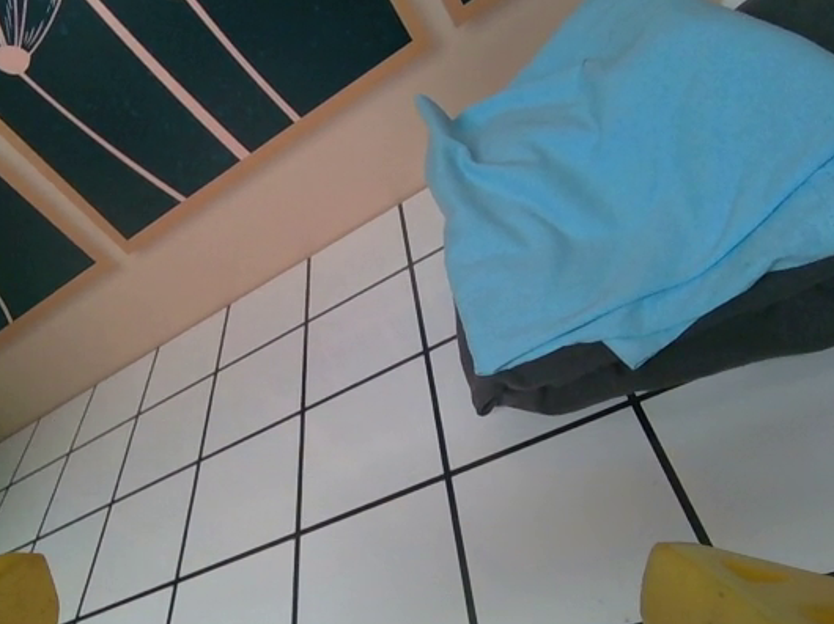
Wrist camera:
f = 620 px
Q: Would pulling the light blue shirt at <630, 173> to the left bring it closer to the centre of the photo?
A. yes
B. no
A: A
Q: Which way should the camera pan to bring the dark grey shirt at <726, 337> to the centre of the view, left or right?
A. right
B. left
A: A
